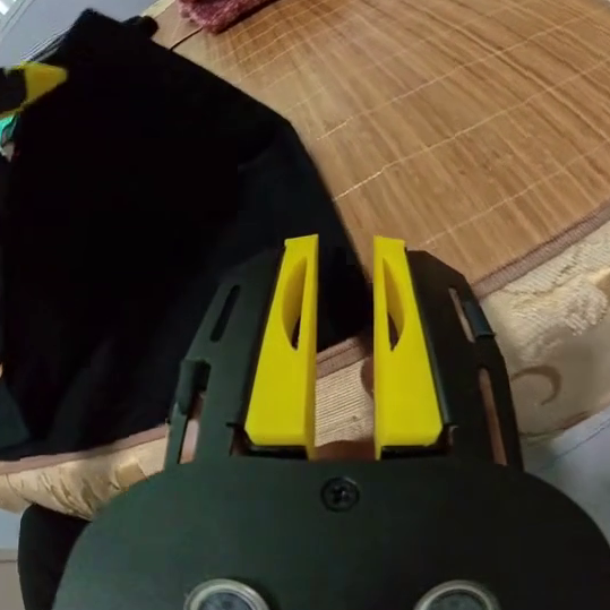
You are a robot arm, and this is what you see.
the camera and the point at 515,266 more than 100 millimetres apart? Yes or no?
yes

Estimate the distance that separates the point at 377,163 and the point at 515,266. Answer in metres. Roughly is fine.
0.14 metres

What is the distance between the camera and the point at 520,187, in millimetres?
179 millimetres

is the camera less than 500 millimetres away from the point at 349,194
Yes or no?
yes

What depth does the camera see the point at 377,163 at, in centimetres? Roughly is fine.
24 centimetres

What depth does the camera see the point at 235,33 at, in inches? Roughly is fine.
18 inches

